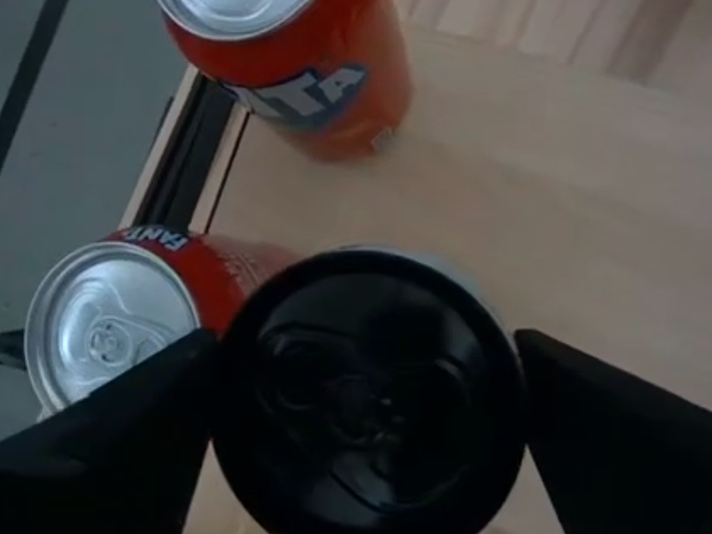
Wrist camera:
### Which direction and how far sideways to align the fingertips with the red can @ (282, 17), in cm? Tell me briefly.
Around 1.9 cm to the left.

### Is the gripper going to be short of the red can @ (282, 17) even after moving 9 cm in the direction it points? (Y/N)
N.

### Tell me the up/down offset of the red can @ (282, 17) relative to the end effector's line of sight in the wrist image. Answer in cm. Tell me briefly.
Roughly 6.6 cm up.

### In 3D, how far are the fingertips from the black can @ (372, 417), in cm? Tell me briefly.
Around 1.9 cm, I'd say.

